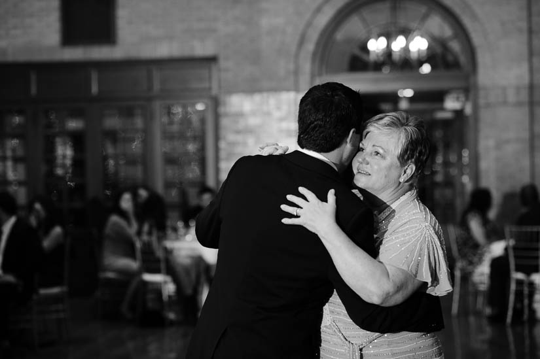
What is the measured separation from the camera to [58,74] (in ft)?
31.7

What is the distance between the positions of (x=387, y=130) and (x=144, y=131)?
308 inches

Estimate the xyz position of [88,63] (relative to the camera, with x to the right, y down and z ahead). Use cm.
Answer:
(-268, -171, 957)

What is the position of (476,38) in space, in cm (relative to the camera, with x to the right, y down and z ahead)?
(283, -194, 891)

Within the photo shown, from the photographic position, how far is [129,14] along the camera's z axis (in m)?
9.41

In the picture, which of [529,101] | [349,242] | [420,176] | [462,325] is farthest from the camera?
[529,101]

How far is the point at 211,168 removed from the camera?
9359mm

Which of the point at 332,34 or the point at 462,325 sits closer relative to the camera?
the point at 462,325

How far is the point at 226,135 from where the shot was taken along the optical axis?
9.20 meters

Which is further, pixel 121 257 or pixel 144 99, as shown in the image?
pixel 144 99

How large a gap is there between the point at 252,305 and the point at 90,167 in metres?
8.23

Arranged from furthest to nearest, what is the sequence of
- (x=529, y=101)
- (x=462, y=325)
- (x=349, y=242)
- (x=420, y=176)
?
1. (x=529, y=101)
2. (x=462, y=325)
3. (x=420, y=176)
4. (x=349, y=242)

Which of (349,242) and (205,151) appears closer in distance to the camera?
(349,242)

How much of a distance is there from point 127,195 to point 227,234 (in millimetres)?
5771

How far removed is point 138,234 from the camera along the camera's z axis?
24.4ft

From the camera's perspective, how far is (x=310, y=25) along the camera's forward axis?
9125mm

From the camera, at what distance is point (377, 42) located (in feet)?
29.8

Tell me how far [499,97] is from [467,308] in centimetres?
303

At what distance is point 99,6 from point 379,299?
8.84 meters

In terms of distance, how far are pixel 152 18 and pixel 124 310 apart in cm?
435

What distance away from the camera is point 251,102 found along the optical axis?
358 inches

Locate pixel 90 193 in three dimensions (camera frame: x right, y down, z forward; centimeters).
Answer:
(-264, 20, 956)

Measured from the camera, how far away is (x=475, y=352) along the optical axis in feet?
17.7
